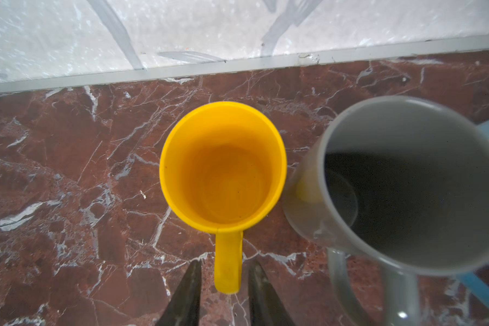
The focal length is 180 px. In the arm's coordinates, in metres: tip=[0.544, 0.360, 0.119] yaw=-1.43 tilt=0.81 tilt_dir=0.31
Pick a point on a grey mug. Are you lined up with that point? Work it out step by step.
Grey mug: at (406, 180)
Spot straight below the gripper: (225, 262)
Offset right in the image ≈ 0.120 m
Offset up in the image ≈ 0.047 m
Image right, in the arm's axes = (cos(yaw), sin(yaw)) = (cos(-1.43), sin(-1.43)) = (0.140, -0.990)
Image up, in the arm's axes = (-sin(yaw), cos(yaw)) = (0.990, 0.140)
Move = offset right × image right + offset up × image up = 0.120 × (0.140, -0.990) + 0.047 × (0.990, 0.140) = (0.063, -0.112) m
Target = tip + move = (0.544, 0.360) + (0.063, -0.112) = (0.607, 0.248) m
Length of the move = √(0.063² + (-0.112)²) = 0.129 m
Lined up (within 0.02 m)? 0.129 ≥ 0.02, so no
